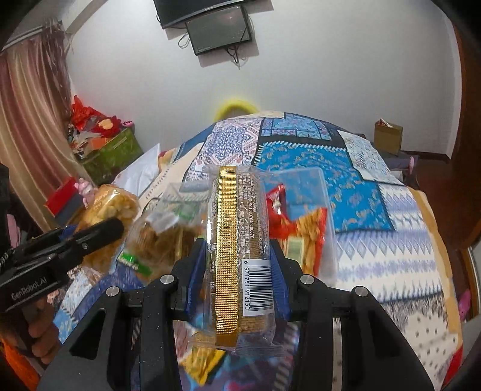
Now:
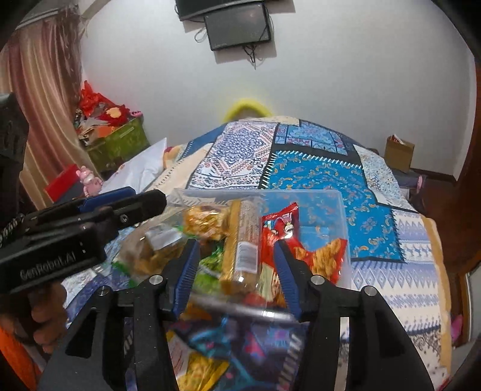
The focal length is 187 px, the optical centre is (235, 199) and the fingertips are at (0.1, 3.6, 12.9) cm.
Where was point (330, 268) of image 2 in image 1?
[314, 234]
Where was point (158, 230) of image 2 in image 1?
[159, 216]
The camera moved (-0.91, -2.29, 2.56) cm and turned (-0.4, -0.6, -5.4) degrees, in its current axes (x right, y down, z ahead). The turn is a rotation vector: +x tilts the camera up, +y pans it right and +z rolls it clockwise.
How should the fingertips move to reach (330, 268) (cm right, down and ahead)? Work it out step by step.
In image 1: (314, 234)
Lens distortion: too large to triangulate
Depth ≈ 15.1 cm
Right of the camera ≈ 9.1 cm
Down from the camera ≈ 6.5 cm
From the fingertips = (right, down, depth) - fingertips = (9.1, 6.5, 15.1) - (0.1, 3.6, 12.9) = (9.0, 2.9, 2.2) cm
Would closing now pinch that exact spot? no
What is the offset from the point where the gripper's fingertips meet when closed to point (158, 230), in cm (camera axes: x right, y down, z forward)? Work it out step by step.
In image 1: (159, 216)
Lens distortion: too large to triangulate
Depth ≈ 19.1 cm
Right of the camera ≈ -8.4 cm
Down from the camera ≈ 3.4 cm
From the fingertips = (right, down, depth) - fingertips = (-8.4, 3.4, 19.1) - (0.1, 3.6, 12.9) = (-8.5, -0.2, 6.2) cm
Would closing now pinch that exact spot? no
